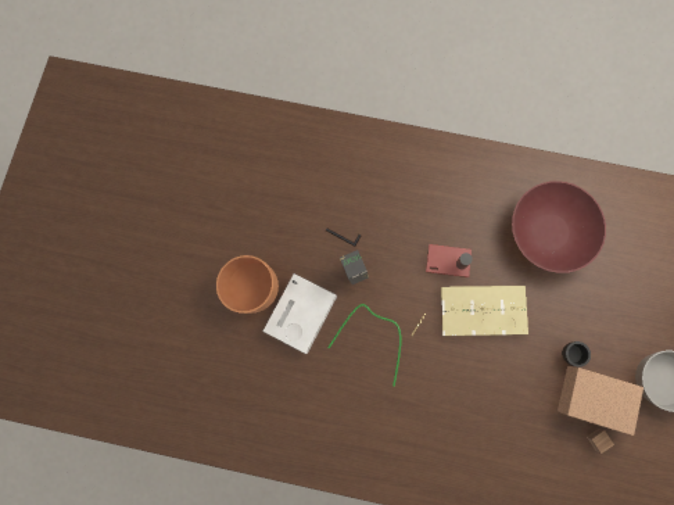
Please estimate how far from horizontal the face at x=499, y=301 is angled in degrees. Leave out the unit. 0
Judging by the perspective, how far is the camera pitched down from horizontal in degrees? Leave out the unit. 79
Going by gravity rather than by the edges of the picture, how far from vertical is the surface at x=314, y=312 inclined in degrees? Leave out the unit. 90
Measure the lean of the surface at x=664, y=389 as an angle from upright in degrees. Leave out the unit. 90
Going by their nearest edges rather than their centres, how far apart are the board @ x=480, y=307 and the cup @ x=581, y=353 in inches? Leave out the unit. 3
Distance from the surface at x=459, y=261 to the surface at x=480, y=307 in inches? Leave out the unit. 4
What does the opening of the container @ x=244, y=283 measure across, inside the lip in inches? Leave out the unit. 4
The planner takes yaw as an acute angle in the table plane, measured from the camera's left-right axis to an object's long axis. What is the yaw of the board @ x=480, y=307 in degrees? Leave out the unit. 0
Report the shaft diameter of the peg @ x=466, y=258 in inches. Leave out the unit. 1
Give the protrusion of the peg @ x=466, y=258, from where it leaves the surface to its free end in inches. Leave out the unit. 3
